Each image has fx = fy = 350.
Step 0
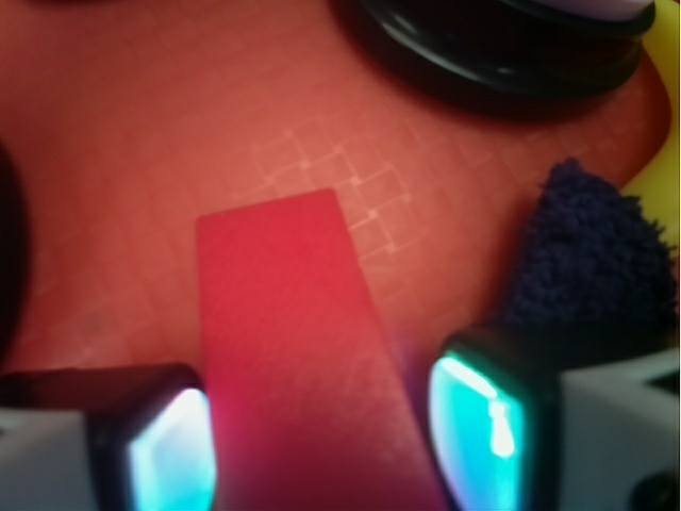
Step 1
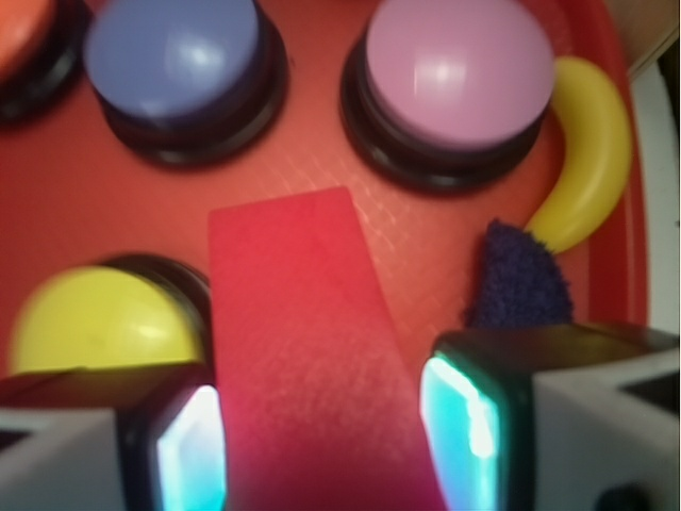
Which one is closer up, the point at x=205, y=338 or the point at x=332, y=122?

The point at x=205, y=338.

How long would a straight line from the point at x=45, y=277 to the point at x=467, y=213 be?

191 mm.

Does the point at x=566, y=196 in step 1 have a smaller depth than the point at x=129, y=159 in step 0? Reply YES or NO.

NO.

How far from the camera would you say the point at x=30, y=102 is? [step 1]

157 mm.

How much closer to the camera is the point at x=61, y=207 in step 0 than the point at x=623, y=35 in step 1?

73 mm.

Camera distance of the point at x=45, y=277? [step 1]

150 mm.

